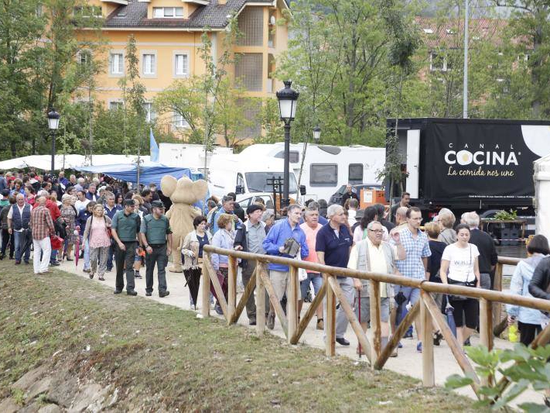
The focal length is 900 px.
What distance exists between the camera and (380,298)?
9375 mm

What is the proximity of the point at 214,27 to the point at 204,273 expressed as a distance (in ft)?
151

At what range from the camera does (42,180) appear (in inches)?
1202

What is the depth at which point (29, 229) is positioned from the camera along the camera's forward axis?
64.9 feet

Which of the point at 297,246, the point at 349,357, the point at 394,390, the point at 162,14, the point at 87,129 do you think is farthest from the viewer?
the point at 162,14

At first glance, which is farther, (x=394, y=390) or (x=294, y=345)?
(x=294, y=345)

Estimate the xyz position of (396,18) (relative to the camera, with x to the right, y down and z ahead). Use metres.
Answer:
(3.32, -5.11, 24.62)

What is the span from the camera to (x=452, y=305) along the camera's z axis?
10176mm

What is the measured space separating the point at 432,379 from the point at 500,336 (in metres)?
2.39

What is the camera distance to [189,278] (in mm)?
13398

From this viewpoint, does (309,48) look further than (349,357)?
Yes

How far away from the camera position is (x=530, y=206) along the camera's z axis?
83.2ft

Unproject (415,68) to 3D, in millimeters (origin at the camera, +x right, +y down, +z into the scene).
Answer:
(5176, -5063, 33166)

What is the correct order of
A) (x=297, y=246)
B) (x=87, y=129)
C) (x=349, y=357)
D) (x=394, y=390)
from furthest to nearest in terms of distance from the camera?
(x=87, y=129), (x=297, y=246), (x=349, y=357), (x=394, y=390)

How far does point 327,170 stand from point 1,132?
21064 millimetres

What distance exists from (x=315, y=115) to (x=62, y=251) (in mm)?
8756

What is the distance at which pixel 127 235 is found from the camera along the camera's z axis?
15491 millimetres

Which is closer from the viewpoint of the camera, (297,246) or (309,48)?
(297,246)

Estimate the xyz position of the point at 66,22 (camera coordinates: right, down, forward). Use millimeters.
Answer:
(-12311, -10847, 53091)

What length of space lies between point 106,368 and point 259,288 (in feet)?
7.68

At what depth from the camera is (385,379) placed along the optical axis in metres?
8.58

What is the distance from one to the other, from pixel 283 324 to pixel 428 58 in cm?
3640

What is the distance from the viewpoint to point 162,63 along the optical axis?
5984 cm
